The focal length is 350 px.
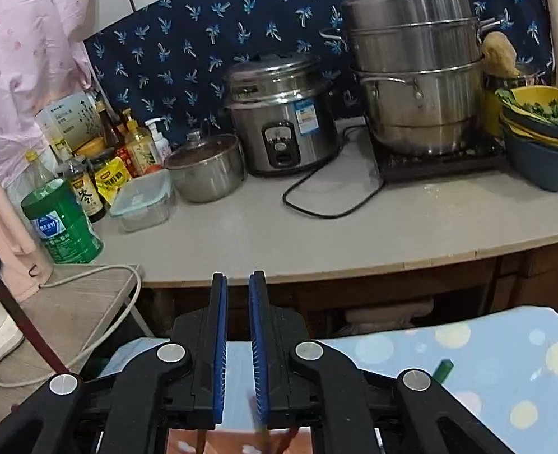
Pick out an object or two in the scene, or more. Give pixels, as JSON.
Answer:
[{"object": "blurred chopstick", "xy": [254, 417]}, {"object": "table", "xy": [515, 383]}]

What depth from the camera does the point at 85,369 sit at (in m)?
0.464

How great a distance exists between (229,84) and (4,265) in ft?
2.057

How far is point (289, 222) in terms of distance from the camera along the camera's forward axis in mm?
651

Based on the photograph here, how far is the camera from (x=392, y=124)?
0.630 metres

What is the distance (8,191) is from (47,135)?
247 mm

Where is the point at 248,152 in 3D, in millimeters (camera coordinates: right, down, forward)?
(-71, -174, 804)

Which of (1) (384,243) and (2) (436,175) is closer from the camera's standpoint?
(1) (384,243)

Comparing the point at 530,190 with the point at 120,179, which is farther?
the point at 120,179

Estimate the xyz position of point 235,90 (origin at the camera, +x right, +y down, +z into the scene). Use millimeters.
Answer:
(-94, -304, 731)

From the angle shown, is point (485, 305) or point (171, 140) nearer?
point (485, 305)

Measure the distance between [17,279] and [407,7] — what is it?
88.6 cm

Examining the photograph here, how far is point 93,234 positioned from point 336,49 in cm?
78.7

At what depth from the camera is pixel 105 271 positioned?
59.9 cm

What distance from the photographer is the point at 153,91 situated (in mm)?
1027

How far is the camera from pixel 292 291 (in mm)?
641

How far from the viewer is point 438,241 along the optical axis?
0.508 metres

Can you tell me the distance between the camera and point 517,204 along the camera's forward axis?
0.517 meters
